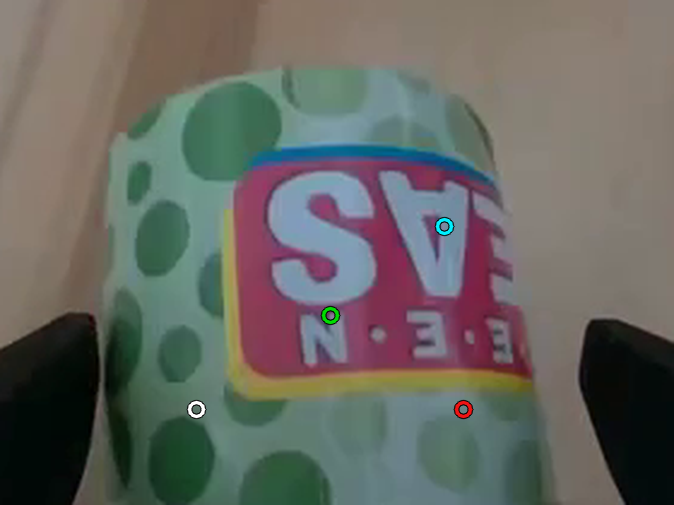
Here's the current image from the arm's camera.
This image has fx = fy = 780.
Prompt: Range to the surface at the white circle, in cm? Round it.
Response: 9

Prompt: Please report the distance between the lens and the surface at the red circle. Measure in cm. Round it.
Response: 9

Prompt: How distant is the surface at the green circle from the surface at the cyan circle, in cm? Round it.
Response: 2

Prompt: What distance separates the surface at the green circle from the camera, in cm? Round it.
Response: 9

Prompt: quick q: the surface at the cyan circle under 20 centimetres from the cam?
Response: yes

